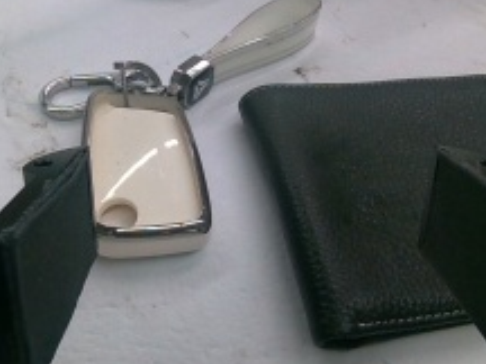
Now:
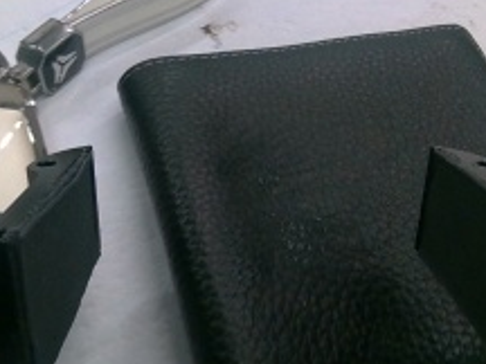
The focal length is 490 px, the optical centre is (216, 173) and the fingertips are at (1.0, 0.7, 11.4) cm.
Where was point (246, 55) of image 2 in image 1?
[332, 86]
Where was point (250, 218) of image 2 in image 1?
[335, 190]
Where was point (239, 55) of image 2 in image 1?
[327, 86]
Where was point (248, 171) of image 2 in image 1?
[334, 161]
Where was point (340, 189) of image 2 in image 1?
[399, 178]
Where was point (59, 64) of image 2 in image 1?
[198, 86]
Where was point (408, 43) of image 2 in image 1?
[452, 86]
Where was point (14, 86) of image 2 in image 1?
[168, 98]
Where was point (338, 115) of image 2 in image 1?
[399, 131]
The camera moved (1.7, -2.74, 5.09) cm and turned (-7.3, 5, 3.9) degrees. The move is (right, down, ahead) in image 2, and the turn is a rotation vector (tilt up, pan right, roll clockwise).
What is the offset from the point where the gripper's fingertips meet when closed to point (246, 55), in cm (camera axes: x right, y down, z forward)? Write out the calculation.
Match in image 1: (332, 86)
Lens distortion: small
Without the rotation = (332, 86) rotated by (7.3, -5, -3.9) degrees = (282, 15)
Disparity in y = 15 - 55 = -40 px
Pixels from centre = 15 - 173 = -158 px
Depth = (focal length · move down - pixels from centre · move ahead) / disparity = (490 · (-2.74) - (-158) · 5.09) / (-40) = (-1342.6 - (-804.22)) / (-40) = -538.38 / (-40) = 13.5 cm
Right of the camera = (x - centre x) · depth / focal length = (246 - 216) · 13.5 / 490 = 0.8 cm
Down from the camera = (y - centre y) · depth / focal length = (55 - 173) · 13.5 / 490 = -3.3 cm
From the fingertips = (right, down, depth) - fingertips = (0.8, -3.3, 13.5) - (1.0, 0.7, 11.4) = (-0.2, -4.0, 2.1) cm
Between the fingers? no
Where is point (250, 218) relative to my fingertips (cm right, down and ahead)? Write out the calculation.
Match in image 1: (335, 190)
Lens distortion: small
Without the rotation = (335, 190) rotated by (7.3, -5, -3.9) degrees = (290, 121)
Disparity in y = 121 - 218 = -97 px
Pixels from centre = 121 - 173 = -52 px
Depth = (focal length · move down - pixels from centre · move ahead) / disparity = (490 · (-2.74) - (-52) · 5.09) / (-97) = (-1342.6 - (-264.68)) / (-97) = -1077.92 / (-97) = 11.1 cm
Right of the camera = (x - centre x) · depth / focal length = (250 - 216) · 11.1 / 490 = 0.8 cm
Down from the camera = (y - centre y) · depth / focal length = (218 - 173) · 11.1 / 490 = 1.0 cm
From the fingertips = (right, down, depth) - fingertips = (0.8, 1.0, 11.1) - (1.0, 0.7, 11.4) = (-0.2, 0.3, -0.3) cm
Between the fingers? yes
